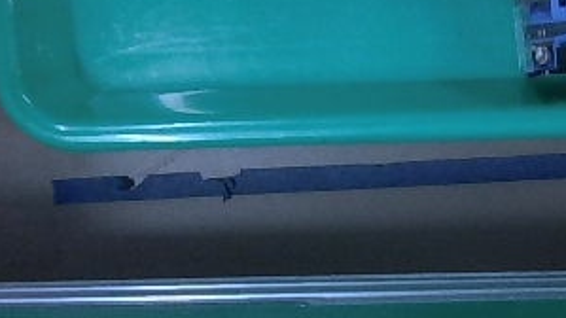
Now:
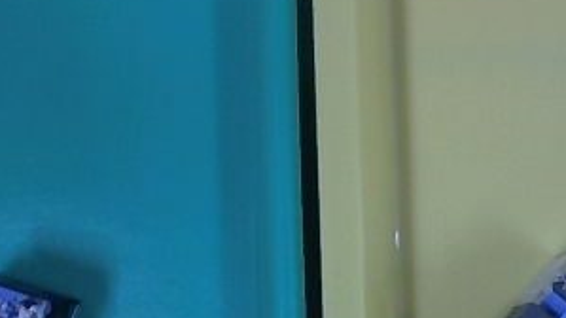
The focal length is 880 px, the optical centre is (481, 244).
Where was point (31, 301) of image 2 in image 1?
out of view
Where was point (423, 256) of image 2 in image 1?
out of view
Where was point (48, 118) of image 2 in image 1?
out of view
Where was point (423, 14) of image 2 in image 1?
out of view
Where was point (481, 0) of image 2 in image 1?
out of view
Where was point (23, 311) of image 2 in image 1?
out of view
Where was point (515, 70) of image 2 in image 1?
out of view
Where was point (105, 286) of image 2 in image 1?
out of view
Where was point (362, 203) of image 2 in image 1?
out of view
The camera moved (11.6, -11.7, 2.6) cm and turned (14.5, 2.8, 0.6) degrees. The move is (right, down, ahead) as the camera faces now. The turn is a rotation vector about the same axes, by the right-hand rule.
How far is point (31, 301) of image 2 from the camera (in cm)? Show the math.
Same point in image 1: out of view, so can't triangulate
Estimated depth ~ 28.9 cm
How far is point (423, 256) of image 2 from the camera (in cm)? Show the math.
Same point in image 1: out of view, so can't triangulate
Estimated depth ~ 32.0 cm
